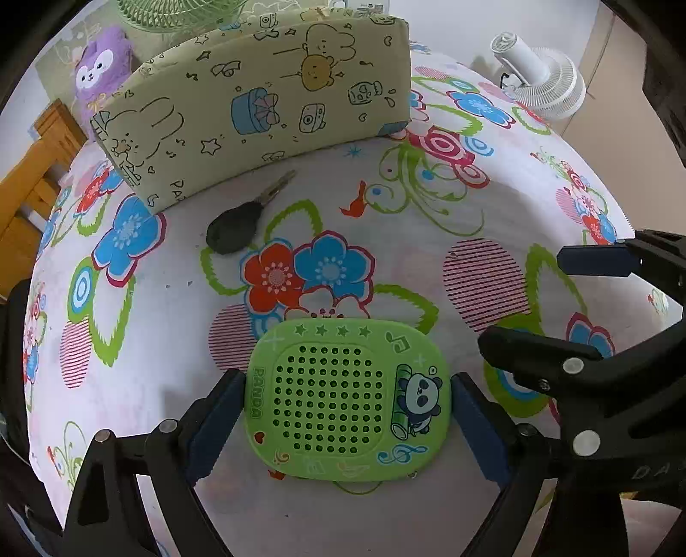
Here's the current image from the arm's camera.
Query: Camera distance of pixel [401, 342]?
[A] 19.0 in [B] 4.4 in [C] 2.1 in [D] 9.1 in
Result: B
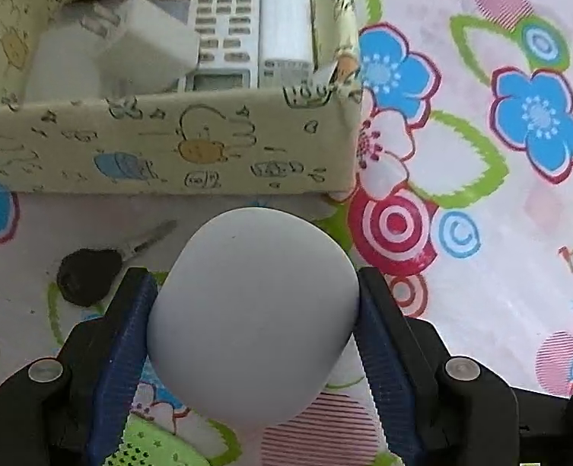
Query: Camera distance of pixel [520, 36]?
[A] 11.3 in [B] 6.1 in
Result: A
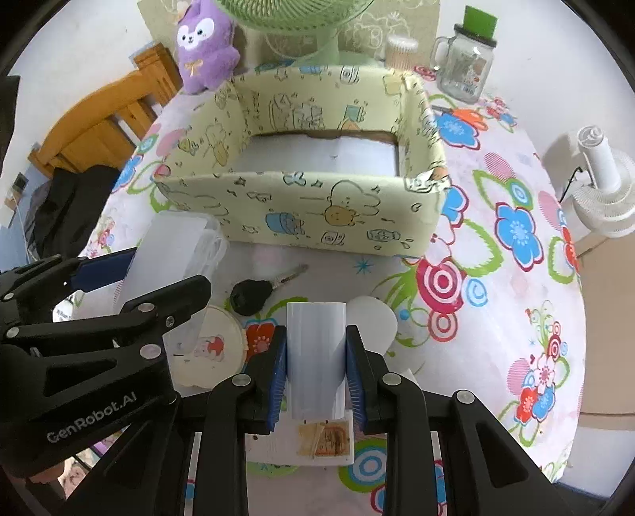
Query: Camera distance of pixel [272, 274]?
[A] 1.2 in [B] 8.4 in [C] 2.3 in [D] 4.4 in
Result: B
